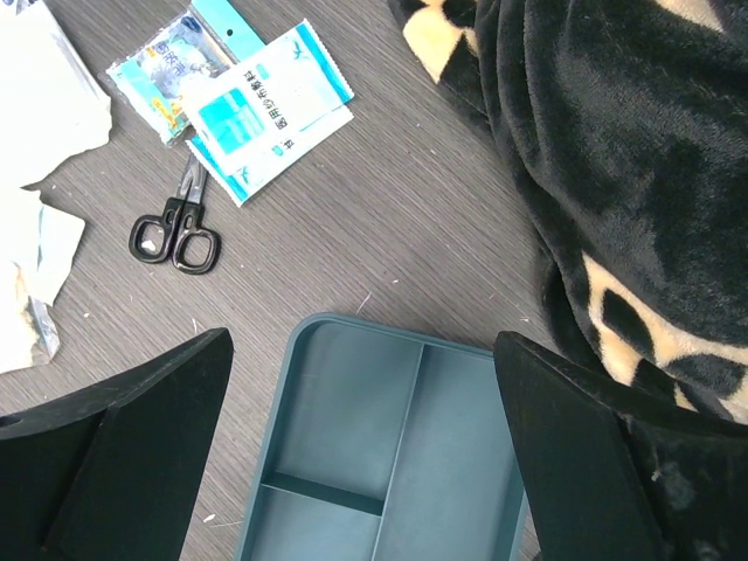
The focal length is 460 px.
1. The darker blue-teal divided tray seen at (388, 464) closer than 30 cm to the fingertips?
yes
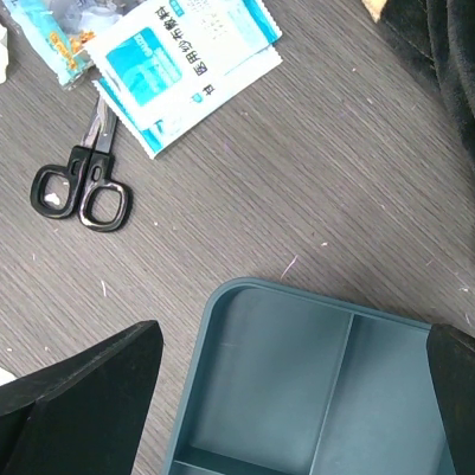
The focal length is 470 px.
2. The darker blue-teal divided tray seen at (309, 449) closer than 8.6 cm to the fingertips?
no
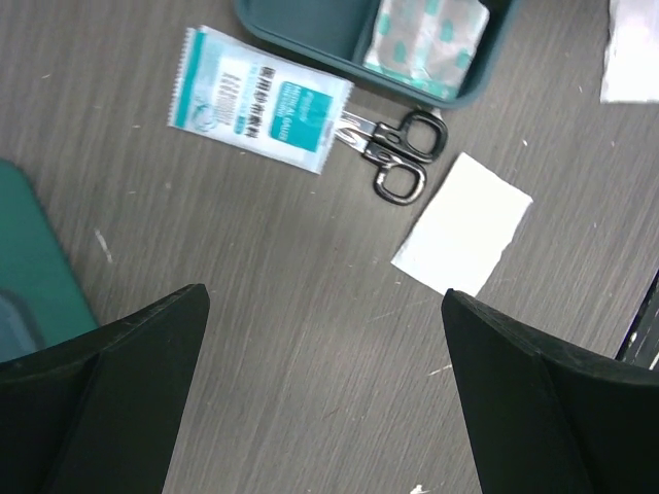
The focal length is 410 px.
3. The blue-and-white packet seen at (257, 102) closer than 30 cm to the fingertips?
yes
